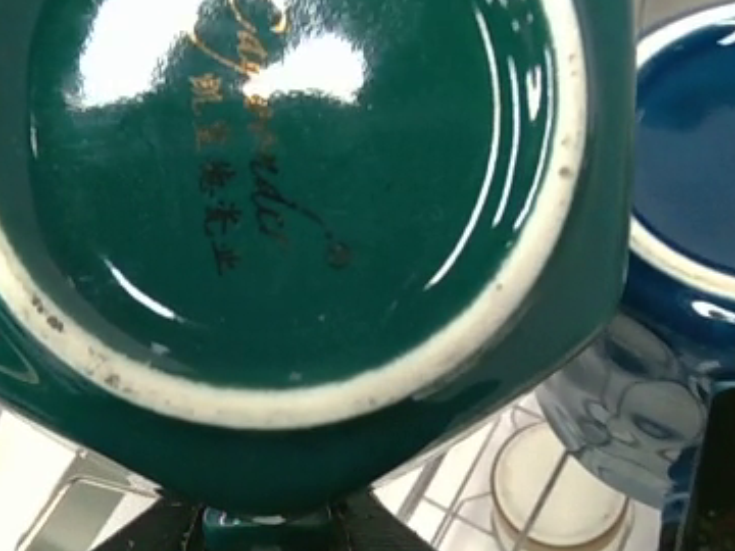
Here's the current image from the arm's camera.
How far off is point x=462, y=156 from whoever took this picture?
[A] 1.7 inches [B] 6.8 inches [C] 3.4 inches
C
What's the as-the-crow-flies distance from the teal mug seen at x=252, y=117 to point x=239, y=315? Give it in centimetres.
2.1 centimetres
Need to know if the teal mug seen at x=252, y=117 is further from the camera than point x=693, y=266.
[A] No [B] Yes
A
